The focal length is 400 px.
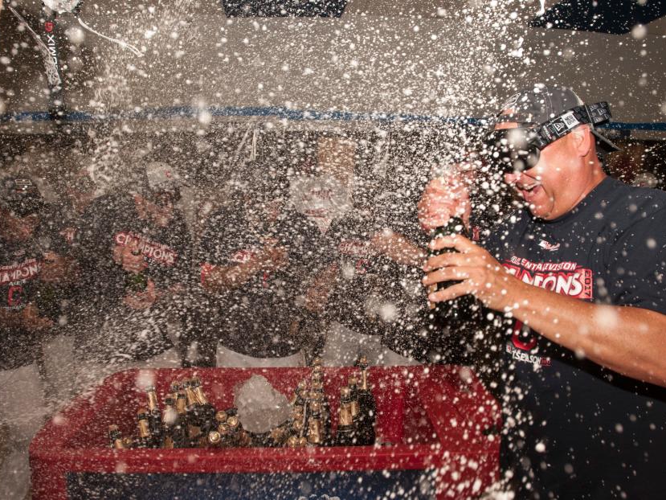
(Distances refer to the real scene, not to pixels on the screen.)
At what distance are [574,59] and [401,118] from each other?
2.37m

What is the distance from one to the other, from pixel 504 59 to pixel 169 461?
18.3ft

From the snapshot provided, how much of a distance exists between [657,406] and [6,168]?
7289 mm

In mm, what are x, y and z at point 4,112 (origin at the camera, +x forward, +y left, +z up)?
(5030, 4146, 1727)

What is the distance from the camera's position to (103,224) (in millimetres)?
3847

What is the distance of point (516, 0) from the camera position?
5038 mm

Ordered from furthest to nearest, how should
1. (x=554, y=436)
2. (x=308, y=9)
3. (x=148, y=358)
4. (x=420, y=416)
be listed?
(x=308, y=9) > (x=148, y=358) > (x=420, y=416) > (x=554, y=436)

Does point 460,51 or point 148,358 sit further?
point 460,51

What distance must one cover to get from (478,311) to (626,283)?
772mm

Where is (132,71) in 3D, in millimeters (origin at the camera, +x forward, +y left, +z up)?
(5155, 2576, 2288)

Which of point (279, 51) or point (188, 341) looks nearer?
point (188, 341)

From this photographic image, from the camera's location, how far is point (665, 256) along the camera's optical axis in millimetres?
1323

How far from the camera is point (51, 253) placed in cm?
378

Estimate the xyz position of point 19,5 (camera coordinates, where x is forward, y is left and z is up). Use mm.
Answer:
(4635, 3641, 2841)

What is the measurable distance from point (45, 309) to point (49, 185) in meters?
3.17

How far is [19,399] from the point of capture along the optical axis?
364cm

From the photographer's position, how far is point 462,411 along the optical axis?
2.02m

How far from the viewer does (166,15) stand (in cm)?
508

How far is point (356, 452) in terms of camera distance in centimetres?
167

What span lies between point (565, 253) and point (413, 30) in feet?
14.6

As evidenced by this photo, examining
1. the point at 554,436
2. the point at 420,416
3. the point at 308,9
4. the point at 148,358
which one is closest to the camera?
the point at 554,436

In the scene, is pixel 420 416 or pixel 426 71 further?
pixel 426 71

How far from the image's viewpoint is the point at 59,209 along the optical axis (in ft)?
13.7
